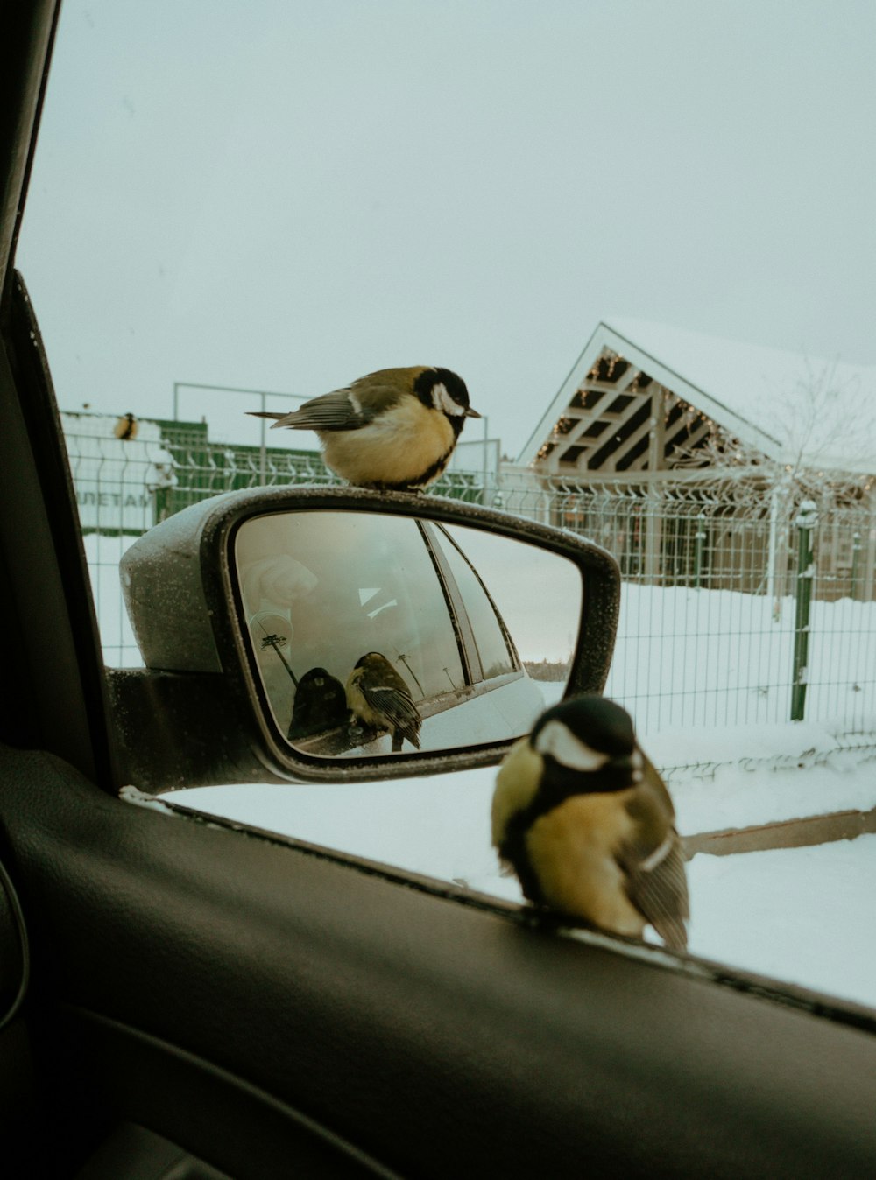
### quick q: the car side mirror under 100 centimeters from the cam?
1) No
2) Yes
2

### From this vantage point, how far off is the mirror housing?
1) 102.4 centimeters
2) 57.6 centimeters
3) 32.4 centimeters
2

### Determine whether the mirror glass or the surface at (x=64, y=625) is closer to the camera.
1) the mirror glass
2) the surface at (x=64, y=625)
2

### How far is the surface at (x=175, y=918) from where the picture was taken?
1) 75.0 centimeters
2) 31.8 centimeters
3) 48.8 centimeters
3

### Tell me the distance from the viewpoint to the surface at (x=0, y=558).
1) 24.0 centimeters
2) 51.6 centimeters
2

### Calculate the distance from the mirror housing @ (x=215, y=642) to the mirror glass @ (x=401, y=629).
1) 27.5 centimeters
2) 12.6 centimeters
2

